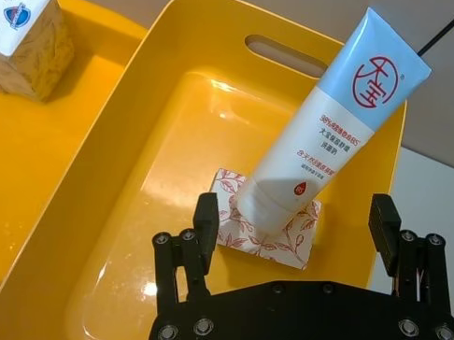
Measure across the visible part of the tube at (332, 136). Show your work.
Actual span ≈ 4.6 cm
Edges: (301, 107), (353, 155)
Span in pixels = sqrt((353 - 301)^2 + (155 - 107)^2) = 71 px
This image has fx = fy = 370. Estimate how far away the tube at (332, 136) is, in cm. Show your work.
Depth = focal length * actual span / span in pixels = 370 * 4.6 / 71 = 24.0 cm
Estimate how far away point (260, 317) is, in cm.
11.1
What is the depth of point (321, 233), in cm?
34.9
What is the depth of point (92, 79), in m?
0.361
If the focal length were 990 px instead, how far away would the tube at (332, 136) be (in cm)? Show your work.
Depth = focal length * actual span / span in pixels = 990 * 4.6 / 71 = 64.1 cm
